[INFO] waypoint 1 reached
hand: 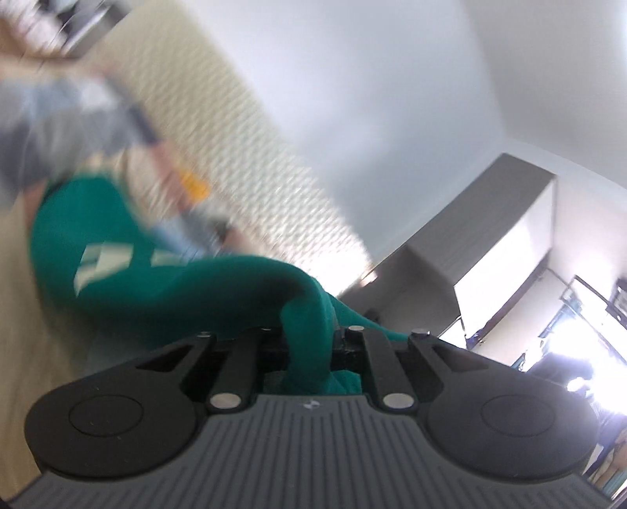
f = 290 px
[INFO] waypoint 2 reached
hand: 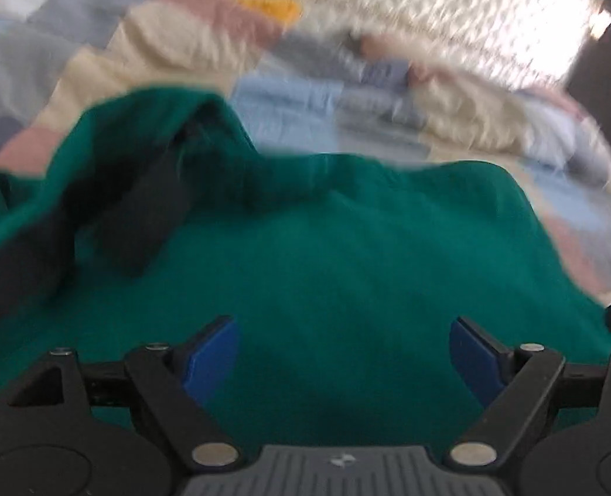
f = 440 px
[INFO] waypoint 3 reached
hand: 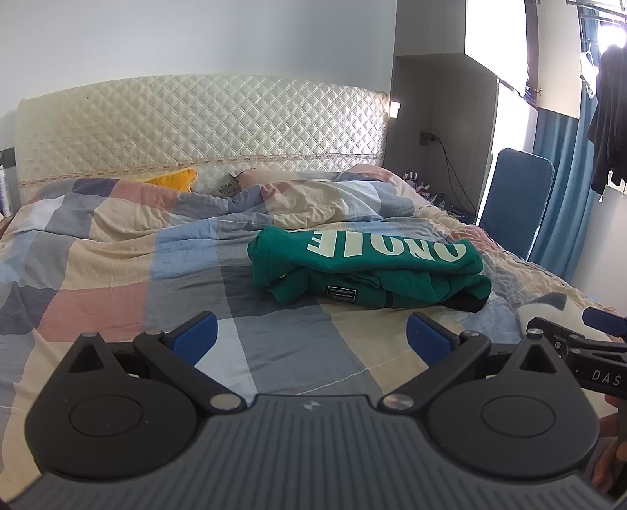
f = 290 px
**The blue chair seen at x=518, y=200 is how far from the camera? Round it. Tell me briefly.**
The blue chair seen at x=518, y=200 lies at roughly 1.1 m from the camera.

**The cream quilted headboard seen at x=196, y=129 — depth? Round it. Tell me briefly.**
The distance from the camera to the cream quilted headboard seen at x=196, y=129 is 1.1 m.

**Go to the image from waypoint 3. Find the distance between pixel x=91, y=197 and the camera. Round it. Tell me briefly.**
The distance between the lens and pixel x=91, y=197 is 0.7 m.

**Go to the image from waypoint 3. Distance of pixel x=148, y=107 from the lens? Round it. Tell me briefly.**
Seen from the camera, pixel x=148, y=107 lies at a depth of 0.9 m.

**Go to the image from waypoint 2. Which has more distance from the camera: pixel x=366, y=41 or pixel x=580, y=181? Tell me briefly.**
For pixel x=580, y=181 versus pixel x=366, y=41, the deeper object is pixel x=366, y=41.

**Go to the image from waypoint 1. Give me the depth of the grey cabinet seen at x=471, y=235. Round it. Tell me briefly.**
The grey cabinet seen at x=471, y=235 is at a depth of 1.8 m.

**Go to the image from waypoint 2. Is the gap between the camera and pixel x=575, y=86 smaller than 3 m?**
yep

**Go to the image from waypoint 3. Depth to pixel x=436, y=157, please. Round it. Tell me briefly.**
Seen from the camera, pixel x=436, y=157 lies at a depth of 1.6 m.

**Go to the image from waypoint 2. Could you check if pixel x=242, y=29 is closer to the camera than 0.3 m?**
nope

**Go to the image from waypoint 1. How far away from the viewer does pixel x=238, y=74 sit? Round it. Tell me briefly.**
The depth of pixel x=238, y=74 is 1.1 m.

